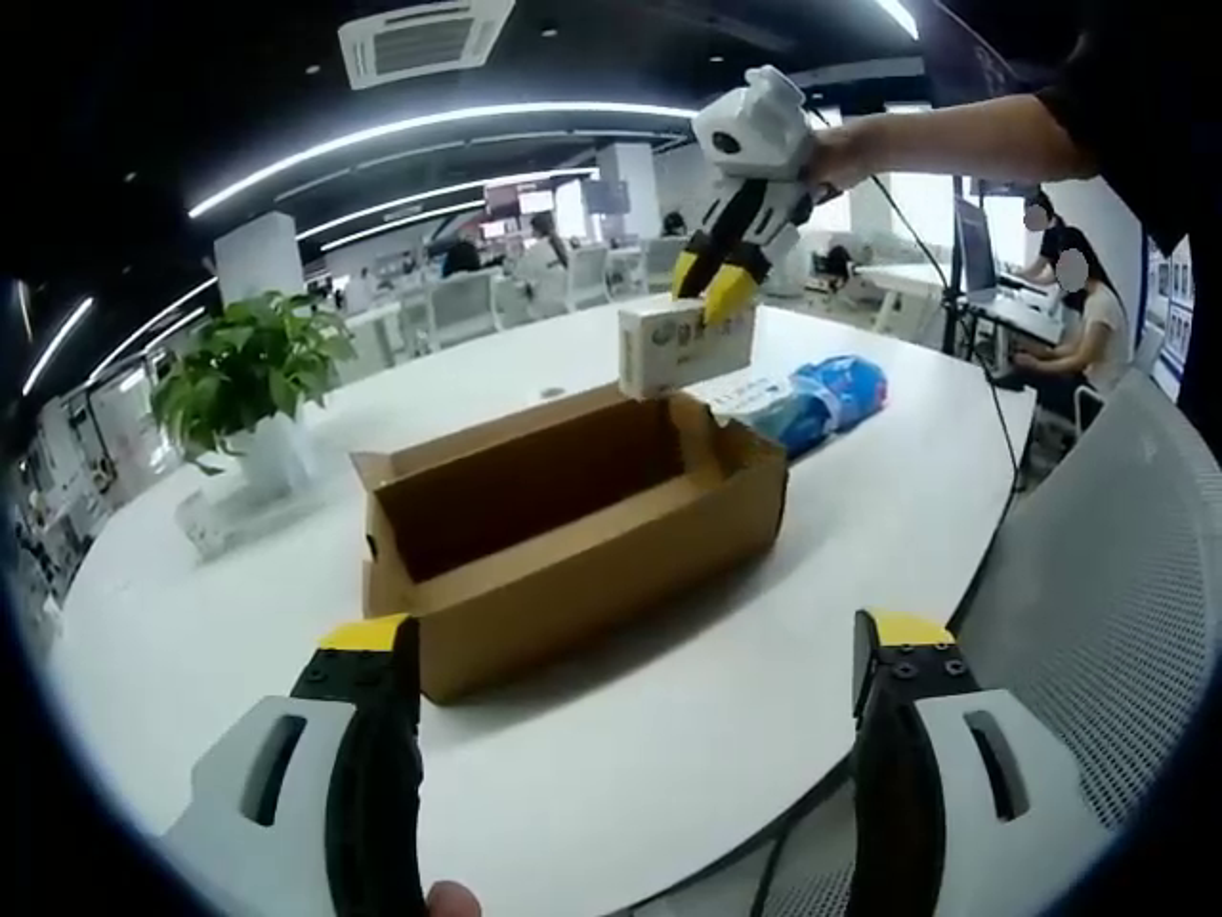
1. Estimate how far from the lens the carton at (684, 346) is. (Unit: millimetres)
276 mm.
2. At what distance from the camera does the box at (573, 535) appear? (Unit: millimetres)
348 mm.
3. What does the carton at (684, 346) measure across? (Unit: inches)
2.5 in.
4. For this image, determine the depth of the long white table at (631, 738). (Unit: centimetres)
18.8 cm.
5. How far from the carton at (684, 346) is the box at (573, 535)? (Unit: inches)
7.4 in.
